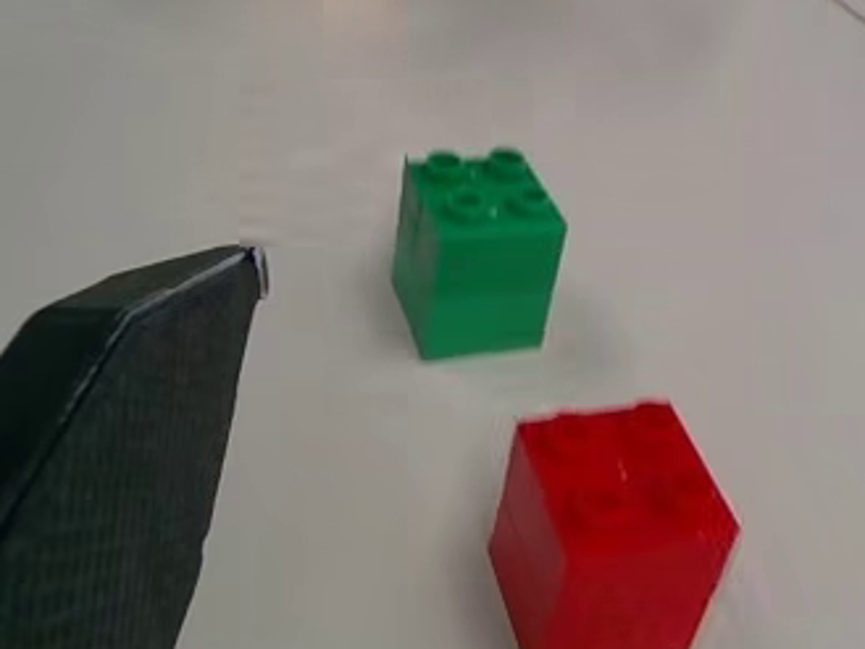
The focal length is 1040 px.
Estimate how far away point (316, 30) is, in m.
0.368
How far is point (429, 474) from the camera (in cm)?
21.3
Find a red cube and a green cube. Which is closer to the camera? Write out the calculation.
Red cube: pixel (613, 526), depth ≈ 16.5 cm
Green cube: pixel (479, 243), depth ≈ 22.6 cm
Compare the depths: 16.5 < 22.6
Answer: red cube
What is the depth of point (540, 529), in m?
0.171
